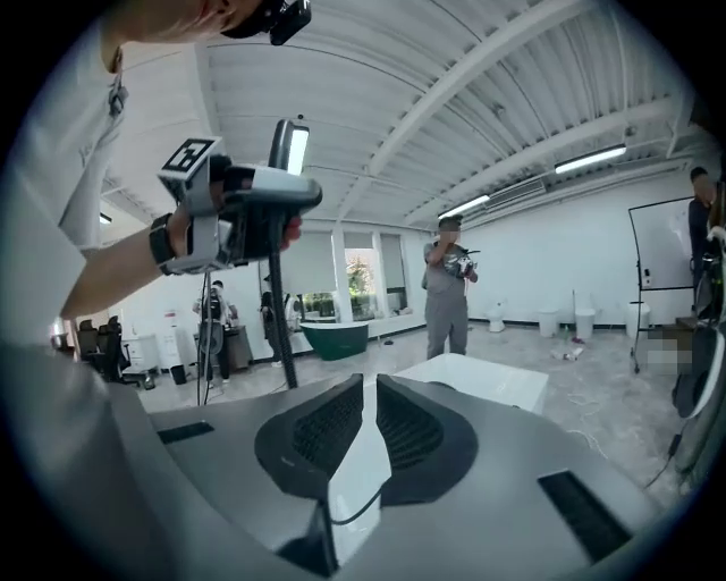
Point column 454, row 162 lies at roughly 2014 mm from the camera.
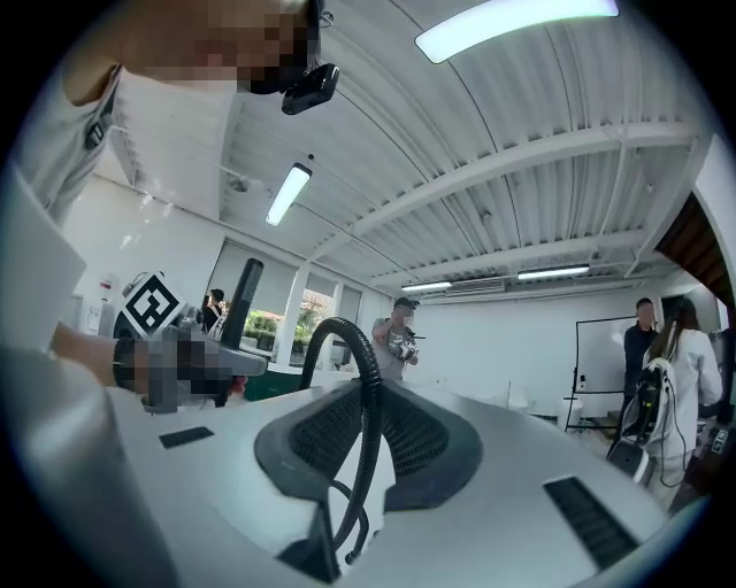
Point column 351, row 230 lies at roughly 2413 mm from the camera.
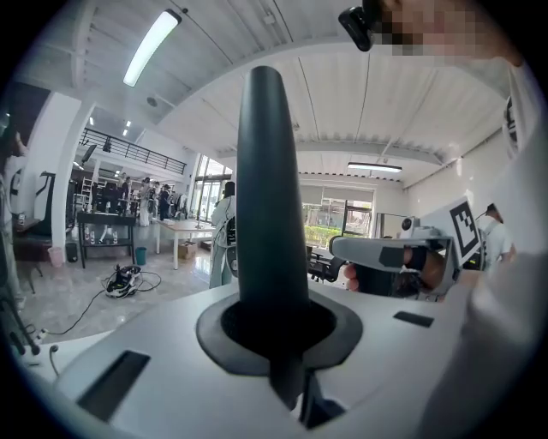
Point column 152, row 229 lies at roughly 3208 mm from the camera.
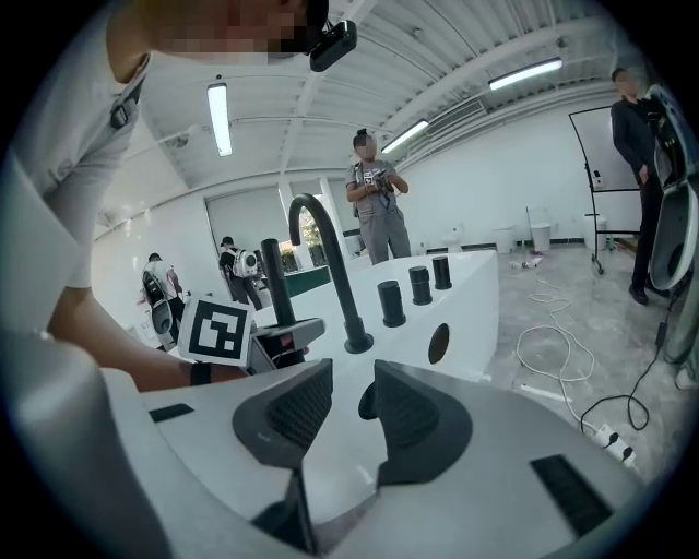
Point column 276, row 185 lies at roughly 3070 mm from the camera.
